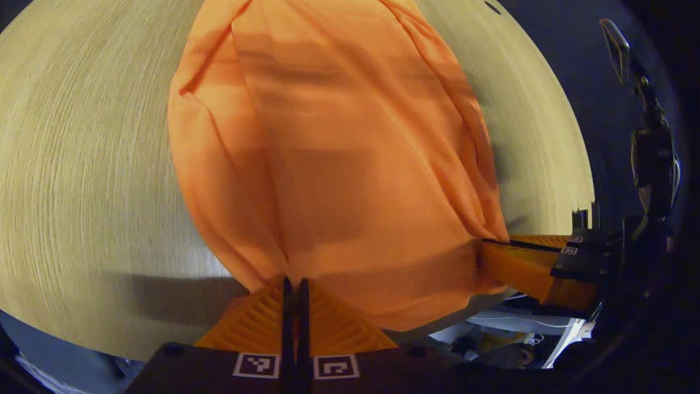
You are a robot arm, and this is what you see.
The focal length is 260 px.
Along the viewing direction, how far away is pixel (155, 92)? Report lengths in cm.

11.9

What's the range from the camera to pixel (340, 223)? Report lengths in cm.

15.8

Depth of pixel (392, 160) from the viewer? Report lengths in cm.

17.7

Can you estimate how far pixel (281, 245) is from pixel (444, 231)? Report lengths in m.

0.121

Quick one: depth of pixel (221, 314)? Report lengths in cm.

12.9

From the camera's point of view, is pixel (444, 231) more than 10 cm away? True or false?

True

